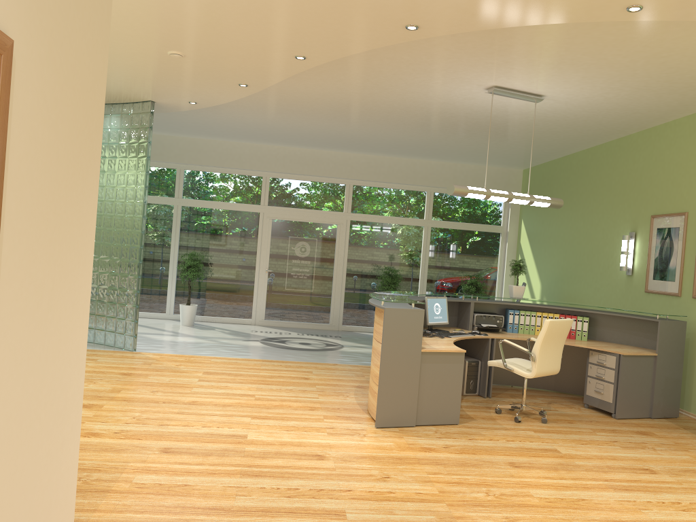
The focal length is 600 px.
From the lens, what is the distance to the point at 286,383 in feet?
22.5

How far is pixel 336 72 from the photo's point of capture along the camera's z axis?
6609 mm

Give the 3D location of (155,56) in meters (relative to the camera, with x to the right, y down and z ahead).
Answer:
(-1.92, -2.05, 6.03)

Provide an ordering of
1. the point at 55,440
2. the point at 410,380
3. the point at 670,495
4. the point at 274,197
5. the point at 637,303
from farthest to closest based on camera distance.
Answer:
the point at 274,197 → the point at 637,303 → the point at 410,380 → the point at 670,495 → the point at 55,440

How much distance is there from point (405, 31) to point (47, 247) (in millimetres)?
3482

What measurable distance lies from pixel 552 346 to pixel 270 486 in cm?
335

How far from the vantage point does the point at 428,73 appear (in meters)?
6.37

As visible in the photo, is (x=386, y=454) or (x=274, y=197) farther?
(x=274, y=197)

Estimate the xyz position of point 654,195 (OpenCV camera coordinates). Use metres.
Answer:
(3.94, -0.84, 7.75)

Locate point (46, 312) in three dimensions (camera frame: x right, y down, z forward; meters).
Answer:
(-1.21, 0.21, 2.41)

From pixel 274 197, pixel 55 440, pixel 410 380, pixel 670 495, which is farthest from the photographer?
pixel 274 197

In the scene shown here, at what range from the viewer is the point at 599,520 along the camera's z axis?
3.74m

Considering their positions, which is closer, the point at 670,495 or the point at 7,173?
the point at 7,173

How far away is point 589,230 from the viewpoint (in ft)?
30.7

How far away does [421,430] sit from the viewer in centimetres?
540

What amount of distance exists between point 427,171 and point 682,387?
21.0 feet

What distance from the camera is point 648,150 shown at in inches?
314

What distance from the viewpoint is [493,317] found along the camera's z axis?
7.43m

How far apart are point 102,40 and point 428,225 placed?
9.68 m

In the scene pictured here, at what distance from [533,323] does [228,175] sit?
22.1 ft

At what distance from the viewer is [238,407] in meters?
5.69

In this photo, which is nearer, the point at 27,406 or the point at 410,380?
the point at 27,406

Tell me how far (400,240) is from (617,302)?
4665 mm
